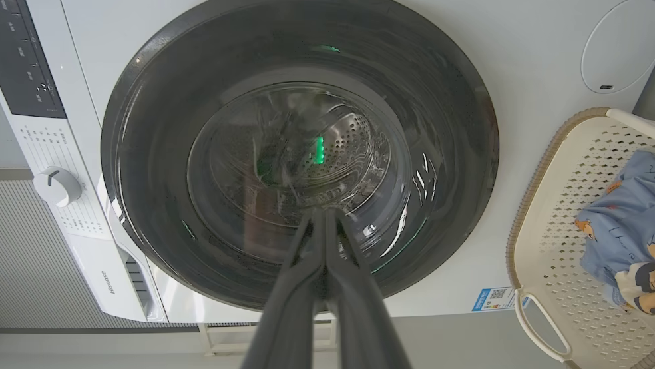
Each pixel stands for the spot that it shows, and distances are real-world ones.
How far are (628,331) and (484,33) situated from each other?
39.1 centimetres

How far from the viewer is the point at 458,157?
14.87 inches

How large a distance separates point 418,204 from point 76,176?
0.438 metres

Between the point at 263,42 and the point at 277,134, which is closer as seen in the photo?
the point at 263,42

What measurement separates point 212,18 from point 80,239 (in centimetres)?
38.9

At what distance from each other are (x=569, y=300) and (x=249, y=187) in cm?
45.6

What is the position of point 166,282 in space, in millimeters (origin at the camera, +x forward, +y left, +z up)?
(507, 251, -151)

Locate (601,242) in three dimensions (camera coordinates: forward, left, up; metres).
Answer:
(0.417, -0.339, -0.071)

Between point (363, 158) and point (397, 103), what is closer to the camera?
point (397, 103)

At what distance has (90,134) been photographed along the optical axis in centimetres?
36.2

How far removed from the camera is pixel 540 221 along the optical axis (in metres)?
0.471

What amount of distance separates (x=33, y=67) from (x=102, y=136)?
10.1cm

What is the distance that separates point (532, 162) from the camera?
17.17 inches

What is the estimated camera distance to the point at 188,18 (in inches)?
11.29

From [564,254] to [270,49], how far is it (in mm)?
489

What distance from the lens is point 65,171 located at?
397 millimetres

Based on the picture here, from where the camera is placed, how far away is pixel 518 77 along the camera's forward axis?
0.366 m

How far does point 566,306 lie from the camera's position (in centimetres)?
44.4

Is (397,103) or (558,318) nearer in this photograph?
(397,103)

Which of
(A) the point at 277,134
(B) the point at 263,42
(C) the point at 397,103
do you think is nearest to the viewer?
(B) the point at 263,42

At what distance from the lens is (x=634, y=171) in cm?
38.8

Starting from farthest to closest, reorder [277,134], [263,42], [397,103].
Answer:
[277,134] > [397,103] > [263,42]

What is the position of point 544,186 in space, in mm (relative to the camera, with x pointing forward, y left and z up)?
(443, -287, -3)
